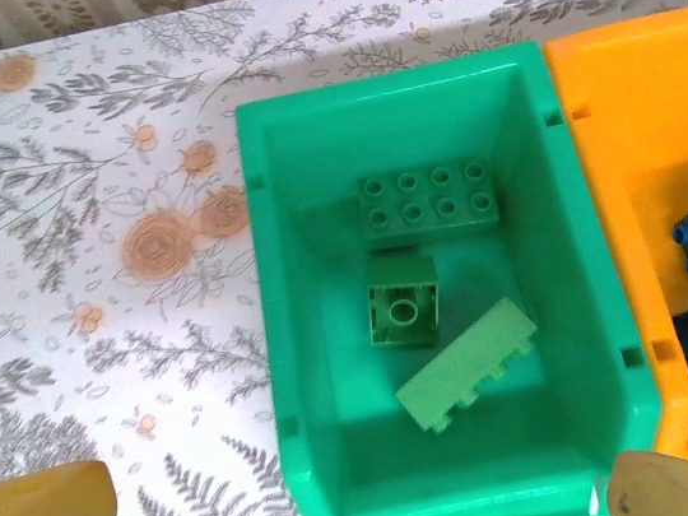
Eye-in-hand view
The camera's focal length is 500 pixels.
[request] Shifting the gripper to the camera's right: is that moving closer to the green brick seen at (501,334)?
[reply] Yes
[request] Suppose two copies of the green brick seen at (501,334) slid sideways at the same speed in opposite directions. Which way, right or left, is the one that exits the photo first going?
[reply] Right
